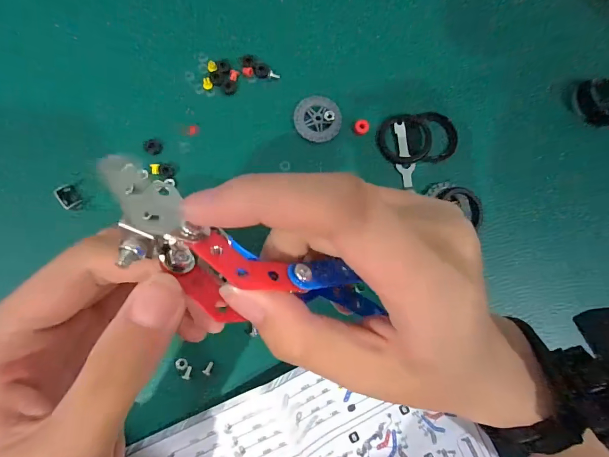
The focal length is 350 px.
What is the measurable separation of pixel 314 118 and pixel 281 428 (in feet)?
0.671

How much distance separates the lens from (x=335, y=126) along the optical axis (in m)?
0.247

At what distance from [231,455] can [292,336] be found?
0.158 metres

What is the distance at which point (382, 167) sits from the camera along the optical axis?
0.820 feet

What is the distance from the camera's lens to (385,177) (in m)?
0.249

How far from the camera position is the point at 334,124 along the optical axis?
247 millimetres

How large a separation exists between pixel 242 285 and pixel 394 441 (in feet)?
0.625

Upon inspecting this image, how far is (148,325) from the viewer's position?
0.100 metres

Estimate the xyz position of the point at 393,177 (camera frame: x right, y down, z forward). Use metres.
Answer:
(0.065, -0.037, 0.248)

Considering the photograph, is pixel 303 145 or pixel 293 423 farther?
pixel 303 145

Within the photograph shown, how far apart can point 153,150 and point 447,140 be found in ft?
0.681

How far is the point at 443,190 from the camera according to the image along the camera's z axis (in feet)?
0.810

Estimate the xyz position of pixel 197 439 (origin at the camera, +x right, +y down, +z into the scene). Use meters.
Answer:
(-0.064, 0.127, 0.214)

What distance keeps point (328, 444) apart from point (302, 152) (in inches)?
7.56

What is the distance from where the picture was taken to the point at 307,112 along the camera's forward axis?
9.80 inches

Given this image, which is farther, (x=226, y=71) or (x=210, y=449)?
(x=226, y=71)

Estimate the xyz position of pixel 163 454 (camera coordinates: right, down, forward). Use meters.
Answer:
(-0.084, 0.135, 0.213)

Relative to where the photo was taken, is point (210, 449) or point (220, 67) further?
point (220, 67)

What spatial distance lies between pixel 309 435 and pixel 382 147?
7.78 inches

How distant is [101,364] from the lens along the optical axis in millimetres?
96

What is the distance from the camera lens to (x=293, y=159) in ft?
0.806
